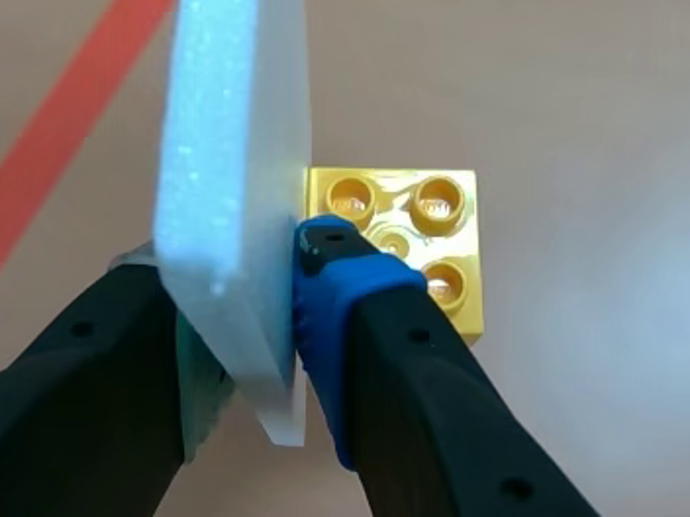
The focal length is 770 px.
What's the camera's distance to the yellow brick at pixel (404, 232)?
Around 143 millimetres.

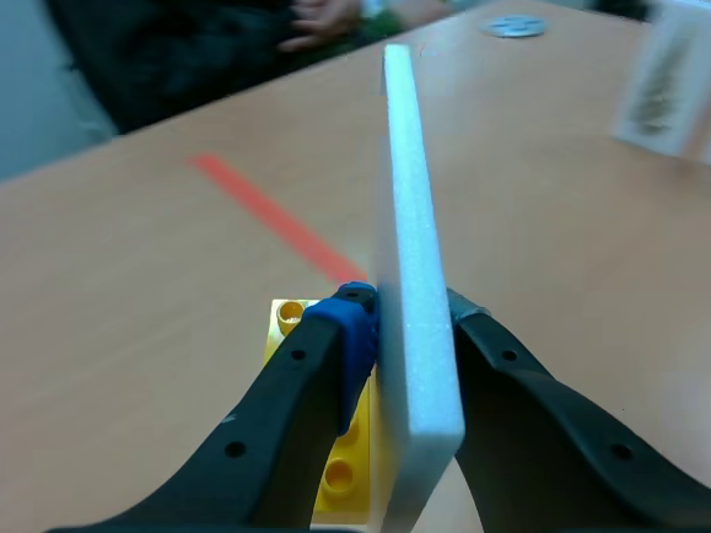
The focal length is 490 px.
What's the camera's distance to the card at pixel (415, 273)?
Around 88 millimetres.

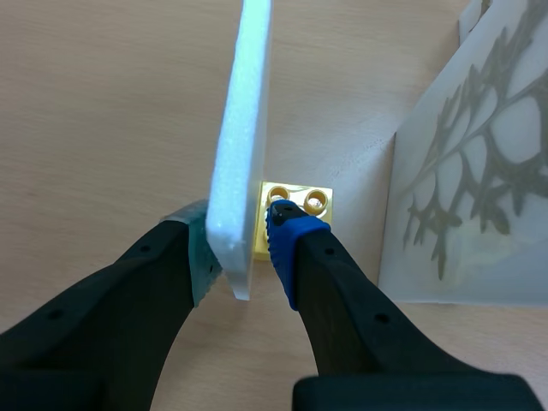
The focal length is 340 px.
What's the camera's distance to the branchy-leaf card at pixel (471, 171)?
Around 96 millimetres.

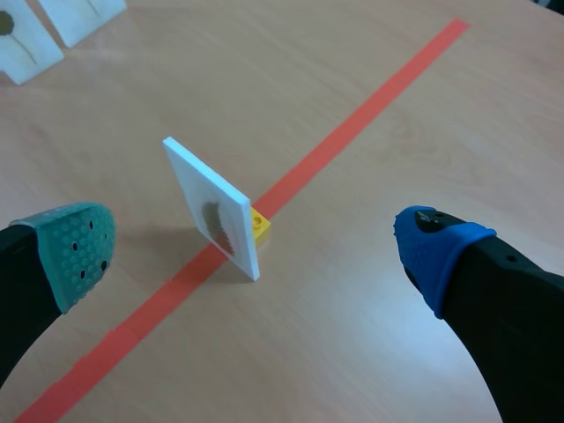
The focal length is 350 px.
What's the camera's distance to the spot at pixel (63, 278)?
Around 91 millimetres.

